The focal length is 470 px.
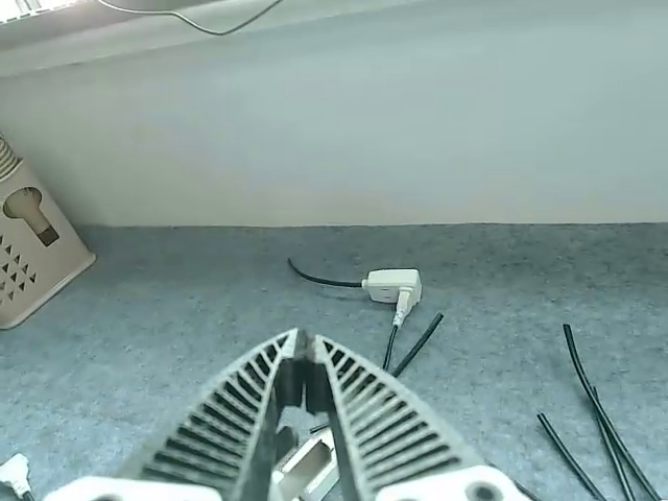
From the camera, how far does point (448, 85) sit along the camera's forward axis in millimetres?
484

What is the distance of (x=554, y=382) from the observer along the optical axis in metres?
0.384

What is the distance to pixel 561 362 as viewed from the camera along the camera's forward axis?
39.7 centimetres

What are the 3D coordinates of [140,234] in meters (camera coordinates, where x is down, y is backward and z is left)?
(-0.025, -0.712, 0.312)

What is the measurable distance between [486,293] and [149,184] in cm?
50.3

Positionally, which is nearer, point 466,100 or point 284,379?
point 284,379

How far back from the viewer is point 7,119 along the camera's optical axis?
2.253ft

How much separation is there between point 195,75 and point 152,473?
0.553 metres

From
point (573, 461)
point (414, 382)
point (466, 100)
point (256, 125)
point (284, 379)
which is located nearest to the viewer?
point (284, 379)

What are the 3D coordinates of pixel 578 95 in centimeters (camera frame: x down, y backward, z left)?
(-15.0, -45.6, -22.3)

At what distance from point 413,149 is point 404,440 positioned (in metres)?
0.483

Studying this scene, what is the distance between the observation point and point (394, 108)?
1.693 ft

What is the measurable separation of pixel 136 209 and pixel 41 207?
0.127m

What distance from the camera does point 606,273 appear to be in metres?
0.459

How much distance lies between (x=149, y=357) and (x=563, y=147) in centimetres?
48.9

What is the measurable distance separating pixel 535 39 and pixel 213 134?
0.387 metres

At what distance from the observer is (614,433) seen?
0.340m

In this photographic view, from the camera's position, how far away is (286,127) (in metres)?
0.569

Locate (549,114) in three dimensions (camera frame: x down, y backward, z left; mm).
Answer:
(-138, -476, -203)

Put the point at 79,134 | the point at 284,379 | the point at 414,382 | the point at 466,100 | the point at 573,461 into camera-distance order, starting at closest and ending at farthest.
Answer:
1. the point at 284,379
2. the point at 573,461
3. the point at 414,382
4. the point at 466,100
5. the point at 79,134

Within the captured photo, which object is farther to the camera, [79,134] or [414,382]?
[79,134]

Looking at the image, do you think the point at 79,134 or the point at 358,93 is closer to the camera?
the point at 358,93

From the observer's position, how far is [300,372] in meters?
0.114
